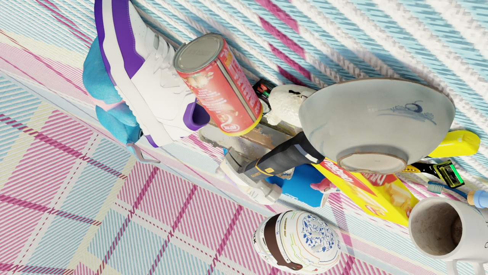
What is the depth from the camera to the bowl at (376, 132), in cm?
35.7
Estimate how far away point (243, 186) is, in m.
1.042
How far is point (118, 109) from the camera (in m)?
0.532
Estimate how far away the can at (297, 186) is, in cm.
74.0
